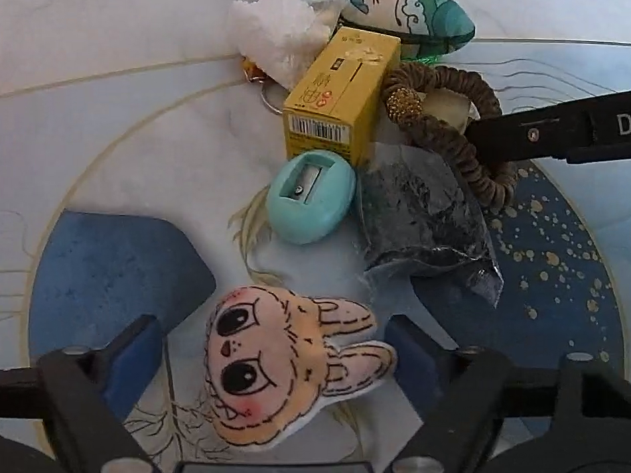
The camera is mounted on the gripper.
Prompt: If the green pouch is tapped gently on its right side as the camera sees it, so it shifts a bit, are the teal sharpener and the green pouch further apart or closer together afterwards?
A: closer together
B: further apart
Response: A

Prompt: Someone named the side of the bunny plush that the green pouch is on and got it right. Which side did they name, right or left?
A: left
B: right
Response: B

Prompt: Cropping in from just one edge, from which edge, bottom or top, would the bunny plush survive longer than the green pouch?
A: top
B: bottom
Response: A

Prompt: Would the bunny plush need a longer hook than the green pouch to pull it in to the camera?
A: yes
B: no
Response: B

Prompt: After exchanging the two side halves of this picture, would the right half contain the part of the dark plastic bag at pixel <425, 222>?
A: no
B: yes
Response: A

